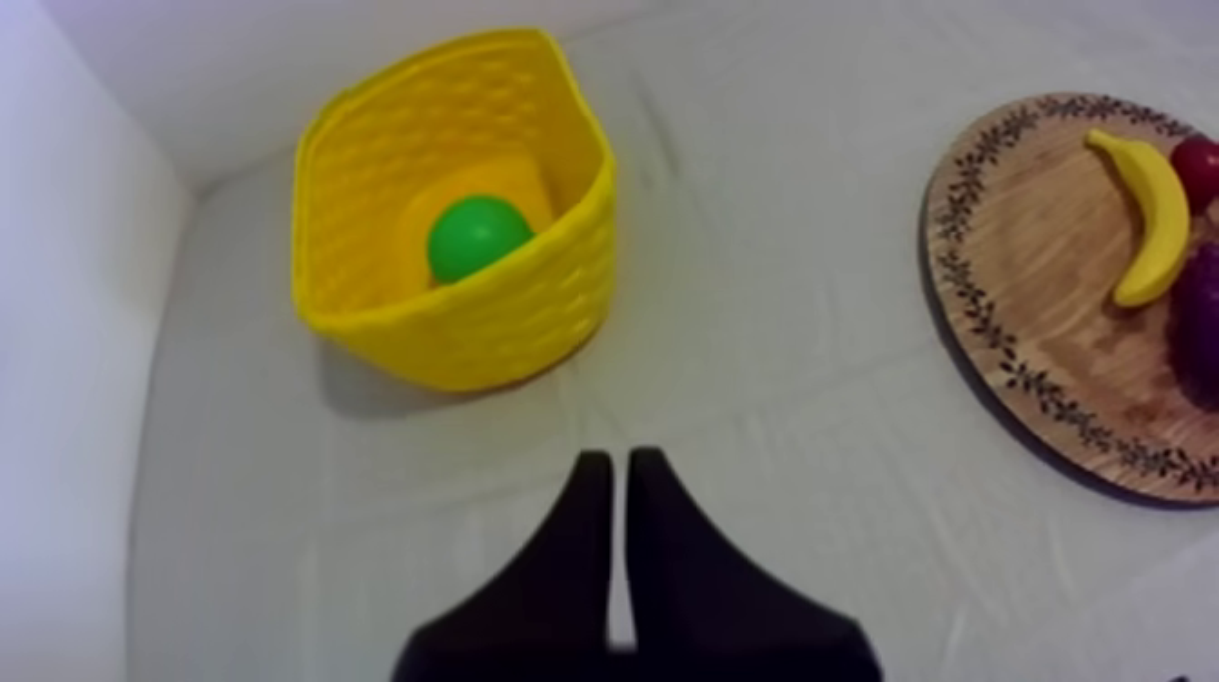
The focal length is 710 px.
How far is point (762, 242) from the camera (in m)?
0.450
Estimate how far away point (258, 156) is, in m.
0.649
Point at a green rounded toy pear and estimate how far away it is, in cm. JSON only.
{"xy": [476, 238], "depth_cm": 42.4}
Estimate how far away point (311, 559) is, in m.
0.412
